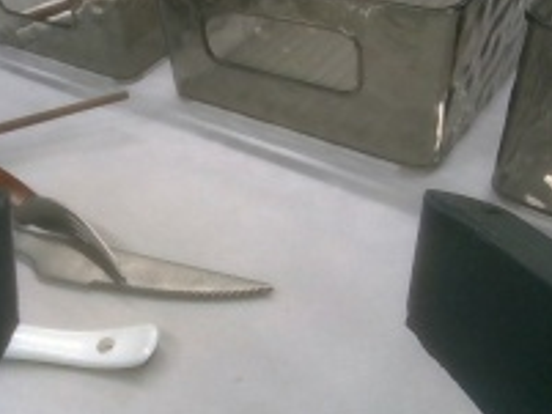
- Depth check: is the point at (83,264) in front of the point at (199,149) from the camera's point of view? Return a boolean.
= True
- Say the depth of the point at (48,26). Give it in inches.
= 14
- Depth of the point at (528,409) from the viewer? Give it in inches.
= 3
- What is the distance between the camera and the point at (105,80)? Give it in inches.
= 14
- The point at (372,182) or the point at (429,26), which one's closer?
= point at (429,26)
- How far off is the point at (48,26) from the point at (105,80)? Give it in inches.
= 2
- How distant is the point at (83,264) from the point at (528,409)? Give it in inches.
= 7
